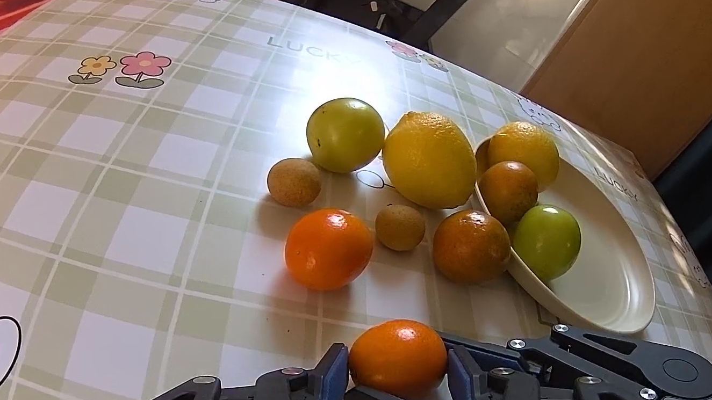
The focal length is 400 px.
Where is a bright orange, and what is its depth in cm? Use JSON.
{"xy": [328, 246], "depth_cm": 17.2}
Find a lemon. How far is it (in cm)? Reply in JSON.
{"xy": [429, 161], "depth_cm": 22.5}
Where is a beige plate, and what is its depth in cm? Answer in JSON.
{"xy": [608, 289], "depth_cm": 29.9}
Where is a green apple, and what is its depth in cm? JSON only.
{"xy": [545, 243], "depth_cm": 24.4}
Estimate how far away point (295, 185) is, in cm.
19.9
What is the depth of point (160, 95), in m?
0.221
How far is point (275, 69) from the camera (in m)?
0.292
